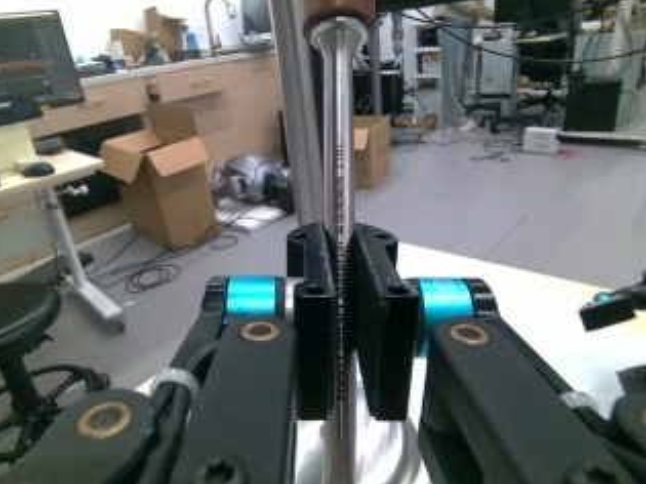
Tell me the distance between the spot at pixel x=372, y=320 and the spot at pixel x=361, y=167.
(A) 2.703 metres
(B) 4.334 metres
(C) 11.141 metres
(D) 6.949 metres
(A)

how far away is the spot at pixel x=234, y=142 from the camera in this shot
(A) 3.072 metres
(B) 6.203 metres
(A)

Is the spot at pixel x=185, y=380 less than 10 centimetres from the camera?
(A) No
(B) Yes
(B)

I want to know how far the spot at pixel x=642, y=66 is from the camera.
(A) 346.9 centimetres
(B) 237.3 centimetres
(A)

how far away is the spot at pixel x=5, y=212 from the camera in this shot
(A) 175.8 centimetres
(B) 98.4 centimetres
(A)

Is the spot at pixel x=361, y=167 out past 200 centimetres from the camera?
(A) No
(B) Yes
(B)

